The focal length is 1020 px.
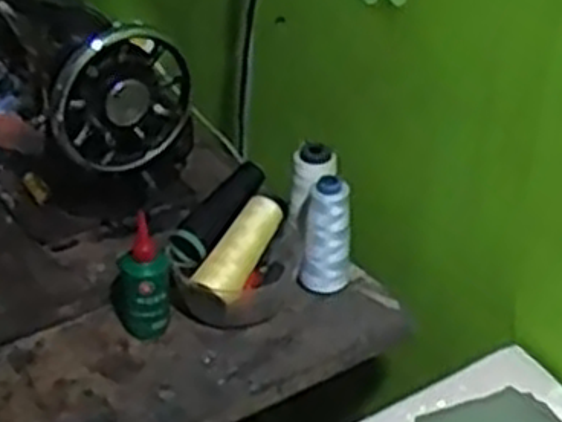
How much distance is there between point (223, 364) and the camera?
877 millimetres

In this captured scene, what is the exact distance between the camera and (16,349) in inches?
34.34

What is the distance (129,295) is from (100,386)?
0.079 meters

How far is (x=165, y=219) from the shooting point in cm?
101.7

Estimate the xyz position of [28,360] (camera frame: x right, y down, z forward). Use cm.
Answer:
(-21.8, 12.8, 86.8)

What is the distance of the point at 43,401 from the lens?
836 mm

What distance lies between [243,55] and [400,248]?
0.264 m

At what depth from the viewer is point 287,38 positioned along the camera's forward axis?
1.033m

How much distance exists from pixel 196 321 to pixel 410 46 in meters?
0.306

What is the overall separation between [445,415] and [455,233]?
0.644ft

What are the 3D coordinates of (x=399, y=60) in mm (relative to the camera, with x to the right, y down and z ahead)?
(104, -134, 920)

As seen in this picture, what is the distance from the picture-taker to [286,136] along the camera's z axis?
1.067 meters

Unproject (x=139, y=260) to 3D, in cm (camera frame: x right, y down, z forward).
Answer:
(-12.0, 4.2, 86.1)

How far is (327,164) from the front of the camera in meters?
0.933

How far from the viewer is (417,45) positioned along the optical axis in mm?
894

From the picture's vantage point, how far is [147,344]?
2.916ft

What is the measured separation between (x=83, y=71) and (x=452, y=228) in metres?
0.354

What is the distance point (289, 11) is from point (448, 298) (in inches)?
12.67
